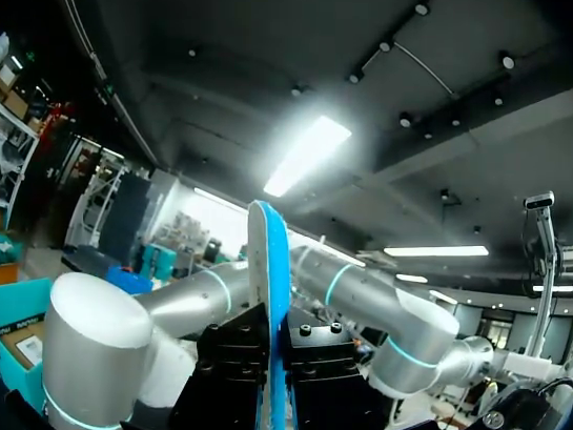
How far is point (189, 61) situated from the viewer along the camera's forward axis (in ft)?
7.633

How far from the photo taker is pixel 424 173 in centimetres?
298.2

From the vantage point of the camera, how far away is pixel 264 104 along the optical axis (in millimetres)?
2822

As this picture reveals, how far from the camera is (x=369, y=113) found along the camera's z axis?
93.92 inches

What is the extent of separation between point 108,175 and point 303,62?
3.836 metres

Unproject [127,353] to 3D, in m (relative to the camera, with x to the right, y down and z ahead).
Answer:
(-0.101, 0.087, 0.093)

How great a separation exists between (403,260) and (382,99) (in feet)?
17.063

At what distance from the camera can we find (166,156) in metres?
5.249

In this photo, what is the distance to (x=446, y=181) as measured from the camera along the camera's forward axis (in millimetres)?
2831

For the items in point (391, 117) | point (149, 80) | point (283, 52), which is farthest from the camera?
point (149, 80)

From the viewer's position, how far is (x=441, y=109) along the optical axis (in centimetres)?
177.1

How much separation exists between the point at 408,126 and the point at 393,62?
0.912 m

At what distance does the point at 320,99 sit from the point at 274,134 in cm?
142.4

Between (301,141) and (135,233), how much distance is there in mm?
1717

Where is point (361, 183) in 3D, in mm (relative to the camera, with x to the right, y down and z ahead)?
(1277, -549, 3633)

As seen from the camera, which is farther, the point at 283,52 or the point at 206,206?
the point at 206,206

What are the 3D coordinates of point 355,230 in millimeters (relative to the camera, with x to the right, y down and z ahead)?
(2068, 453, 6383)

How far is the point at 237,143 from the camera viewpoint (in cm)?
459.3

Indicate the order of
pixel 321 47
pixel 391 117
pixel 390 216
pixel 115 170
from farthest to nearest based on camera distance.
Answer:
pixel 390 216
pixel 115 170
pixel 391 117
pixel 321 47

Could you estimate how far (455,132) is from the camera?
5.230 feet

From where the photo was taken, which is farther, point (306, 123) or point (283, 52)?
point (306, 123)

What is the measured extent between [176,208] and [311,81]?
5.361 m

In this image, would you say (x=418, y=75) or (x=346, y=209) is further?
(x=346, y=209)
